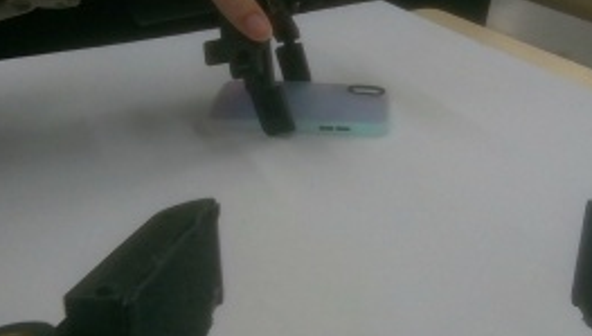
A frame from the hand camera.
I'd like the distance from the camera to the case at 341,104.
About 0.410 meters from the camera.
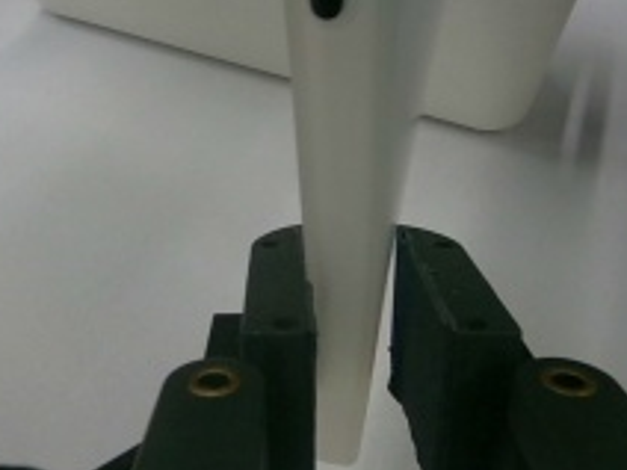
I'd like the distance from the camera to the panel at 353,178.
About 0.077 meters from the camera.
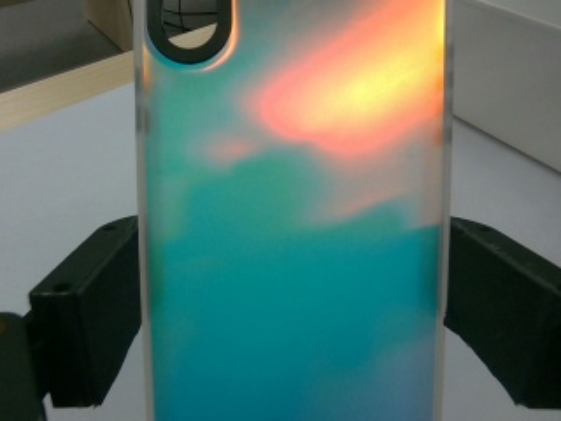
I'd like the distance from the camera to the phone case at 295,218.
About 0.075 meters from the camera.
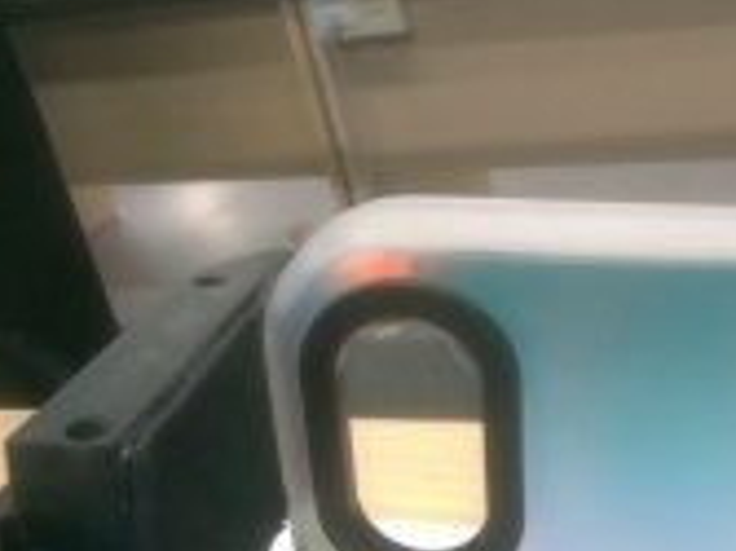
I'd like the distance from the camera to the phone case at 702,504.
About 0.079 meters from the camera.
